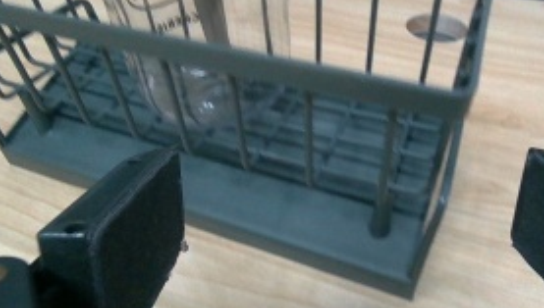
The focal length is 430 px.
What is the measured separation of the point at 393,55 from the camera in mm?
311

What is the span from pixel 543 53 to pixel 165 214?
32.2 cm

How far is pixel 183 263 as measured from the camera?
197mm

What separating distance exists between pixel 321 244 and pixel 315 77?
0.281ft

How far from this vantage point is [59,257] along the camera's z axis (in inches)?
2.53

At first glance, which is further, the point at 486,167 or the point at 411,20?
the point at 411,20

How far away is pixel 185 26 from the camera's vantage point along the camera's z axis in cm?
14.7

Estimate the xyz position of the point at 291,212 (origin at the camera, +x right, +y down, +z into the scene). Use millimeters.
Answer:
(9, 26, 191)

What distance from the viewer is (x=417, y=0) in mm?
375

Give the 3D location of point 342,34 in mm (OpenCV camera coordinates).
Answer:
(58, -97, 341)

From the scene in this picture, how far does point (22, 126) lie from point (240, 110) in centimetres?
15.2

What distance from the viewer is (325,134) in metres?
0.208

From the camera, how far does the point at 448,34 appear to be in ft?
1.077

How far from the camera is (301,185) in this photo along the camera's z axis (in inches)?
7.72

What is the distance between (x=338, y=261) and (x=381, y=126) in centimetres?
7.3

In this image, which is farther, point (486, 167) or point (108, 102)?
point (108, 102)

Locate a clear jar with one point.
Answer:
[195,26]

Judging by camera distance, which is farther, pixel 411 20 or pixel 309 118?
pixel 411 20
